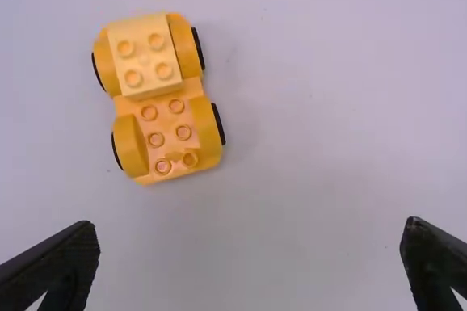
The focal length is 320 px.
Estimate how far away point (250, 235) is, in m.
0.202
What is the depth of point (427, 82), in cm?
22.4
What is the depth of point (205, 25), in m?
0.212
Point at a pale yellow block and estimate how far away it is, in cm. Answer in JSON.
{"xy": [146, 56], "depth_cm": 16.5}
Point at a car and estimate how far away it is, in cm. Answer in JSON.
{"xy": [158, 96], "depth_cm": 18.2}
